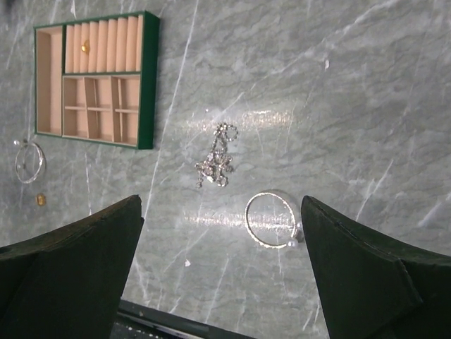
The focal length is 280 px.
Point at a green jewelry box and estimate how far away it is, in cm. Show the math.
Pixel: (96, 63)
Edge pixels: (91, 141), (97, 17)
Apparent span = √((97 − 91)² + (141 − 17)²) = 124 px
True span ≈ 15.5 cm
Distance = focal length × true span / apparent span = 280 × 15.5 / 124 = 35.0 cm
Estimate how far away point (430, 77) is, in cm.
21.2
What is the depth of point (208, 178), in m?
0.306
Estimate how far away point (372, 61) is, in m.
0.229
